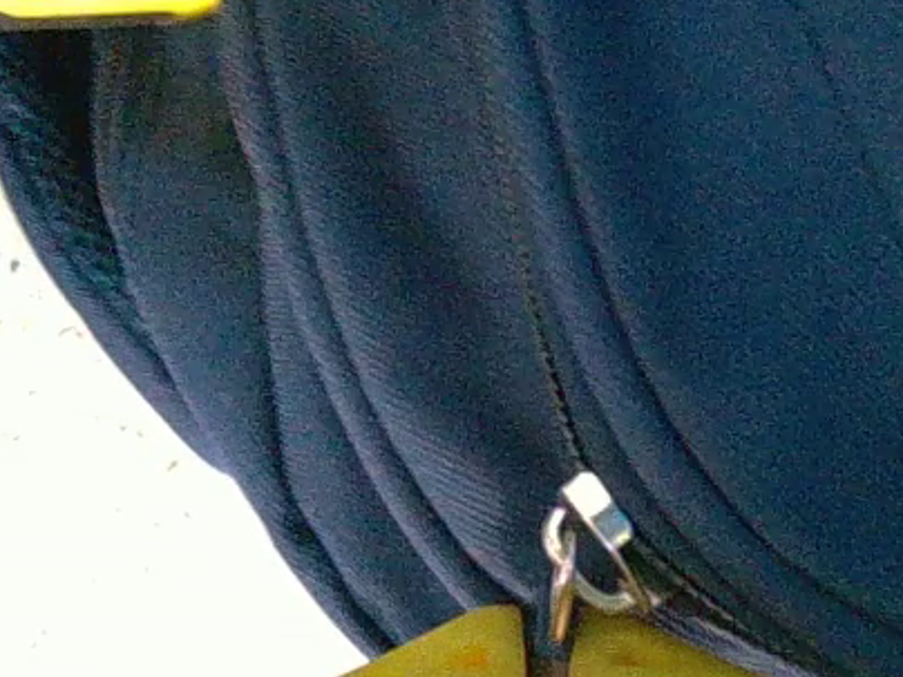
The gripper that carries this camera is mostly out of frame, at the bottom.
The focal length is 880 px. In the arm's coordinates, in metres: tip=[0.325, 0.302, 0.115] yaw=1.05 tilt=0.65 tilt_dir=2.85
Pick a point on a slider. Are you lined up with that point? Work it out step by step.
Slider: pixel (591, 526)
Spot straight below the gripper: (623, 569)
Gap right in the picture ≈ 0.007 m, after correcting for the viewing angle (in raw pixels, the point is left of the landing spot)
Gap up in the picture ≈ 0.014 m
Picture right, in the arm's axes = (cos(yaw), sin(yaw)) = (cos(1.05), sin(1.05)) = (0.498, 0.867)
Picture up, in the arm's axes = (-sin(yaw), cos(yaw)) = (-0.867, 0.498)
Move = gap right * picture right + gap up * picture up = 0.007 * (0.498, 0.867) + 0.014 * (-0.867, 0.498) = (-0.009, 0.013) m
Target = tip + move = (0.325, 0.302) + (-0.009, 0.013) = (0.316, 0.315) m
Distance to move = sqrt((-0.009)^2 + 0.013^2) = 0.016 m
Lined up (within 0.02 m)? 0.016 < 0.02, so yes
